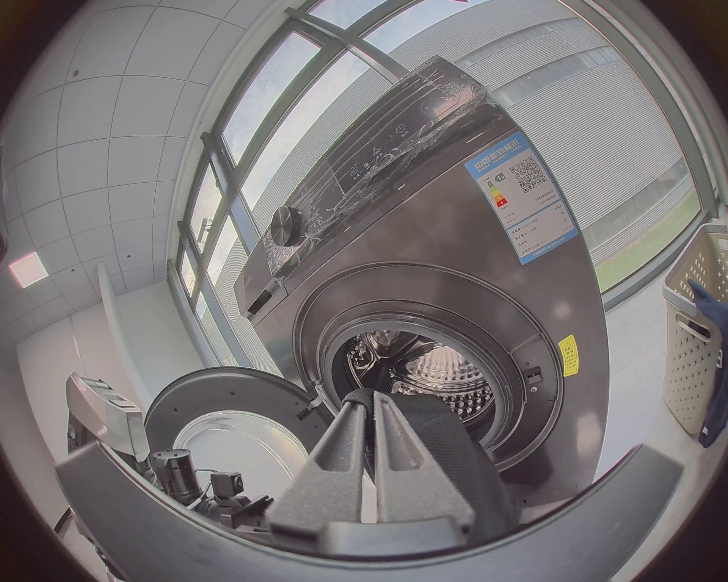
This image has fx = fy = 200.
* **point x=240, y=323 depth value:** 209.3 cm
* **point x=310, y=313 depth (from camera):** 32.5 cm
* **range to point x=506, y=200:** 14.4 cm
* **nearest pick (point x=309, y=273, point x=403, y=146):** point x=403, y=146
